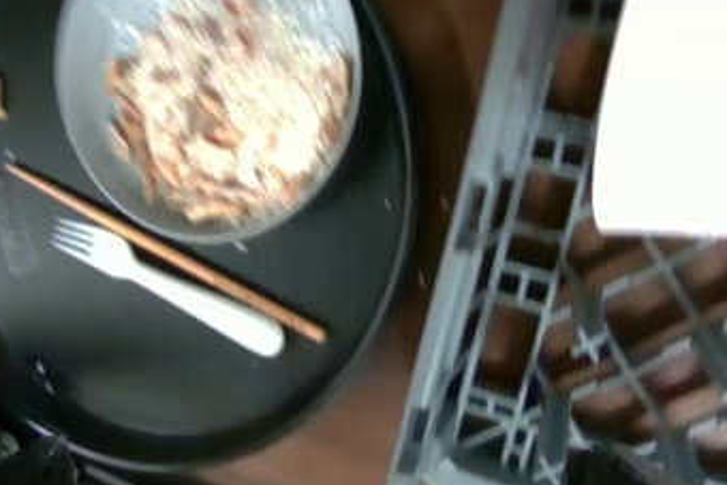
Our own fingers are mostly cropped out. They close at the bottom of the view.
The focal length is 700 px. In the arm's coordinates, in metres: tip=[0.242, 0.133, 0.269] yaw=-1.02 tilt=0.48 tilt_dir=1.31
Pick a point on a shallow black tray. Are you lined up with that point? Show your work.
Shallow black tray: at (107, 364)
Spot straight below the gripper: (509, 251)
Offset right in the image ≈ -0.251 m
Offset up in the image ≈ -0.088 m
Image right, in the arm's axes = (cos(yaw), sin(yaw)) = (cos(-1.02), sin(-1.02)) = (0.523, -0.852)
Image up, in the arm's axes = (-sin(yaw), cos(yaw)) = (0.852, 0.523)
Move = offset right × image right + offset up × image up = -0.251 × (0.523, -0.852) + (-0.088) × (0.852, 0.523) = (-0.206, 0.168) m
Target = tip + move = (0.242, 0.133) + (-0.206, 0.168) = (0.036, 0.301) m
Length of the move = √((-0.206)² + 0.168²) = 0.266 m
Lined up (within 0.02 m)? 0.266 ≥ 0.02, so no
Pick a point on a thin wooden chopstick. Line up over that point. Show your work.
Thin wooden chopstick: at (31, 178)
Spot straight below the gripper: (509, 251)
Offset right in the image ≈ -0.303 m
Offset up in the image ≈ 0.032 m
Image right, in the arm's axes = (cos(yaw), sin(yaw)) = (cos(-1.02), sin(-1.02)) = (0.523, -0.852)
Image up, in the arm's axes = (-sin(yaw), cos(yaw)) = (0.852, 0.523)
Move = offset right × image right + offset up × image up = -0.303 × (0.523, -0.852) + 0.032 × (0.852, 0.523) = (-0.131, 0.275) m
Target = tip + move = (0.242, 0.133) + (-0.131, 0.275) = (0.111, 0.408) m
Length of the move = √((-0.131)² + 0.275²) = 0.305 m
Lined up already (within 0.02 m)? 0.305 ≥ 0.02, so no
